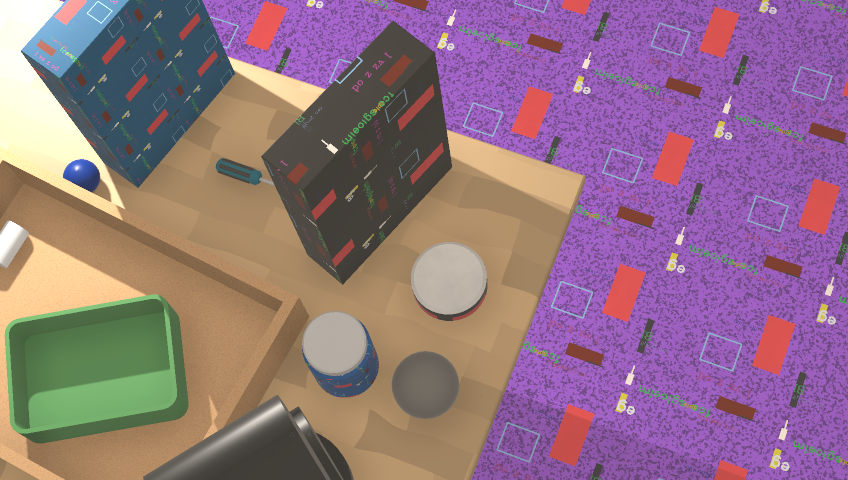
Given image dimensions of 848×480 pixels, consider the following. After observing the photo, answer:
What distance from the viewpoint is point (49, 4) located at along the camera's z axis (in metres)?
1.79

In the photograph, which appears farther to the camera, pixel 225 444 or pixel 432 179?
pixel 432 179

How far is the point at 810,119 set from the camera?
8.254 feet

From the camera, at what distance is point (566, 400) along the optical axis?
2.38m

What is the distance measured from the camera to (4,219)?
1696 mm

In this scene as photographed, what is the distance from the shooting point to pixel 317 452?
1.42 m

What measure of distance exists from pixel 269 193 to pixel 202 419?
27.7 cm

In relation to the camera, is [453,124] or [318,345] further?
[453,124]

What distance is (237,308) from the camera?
163.7 centimetres

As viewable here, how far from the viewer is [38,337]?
1.64 meters

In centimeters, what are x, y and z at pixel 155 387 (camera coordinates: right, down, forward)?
(-30.1, 16.5, 161.0)

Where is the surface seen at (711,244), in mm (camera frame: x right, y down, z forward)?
(491, 8, 2454)

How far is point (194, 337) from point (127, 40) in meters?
0.35

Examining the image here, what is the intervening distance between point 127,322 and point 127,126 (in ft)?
0.74

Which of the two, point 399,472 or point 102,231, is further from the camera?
point 102,231

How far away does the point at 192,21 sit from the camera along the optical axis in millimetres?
1577

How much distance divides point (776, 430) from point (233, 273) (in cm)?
112.9
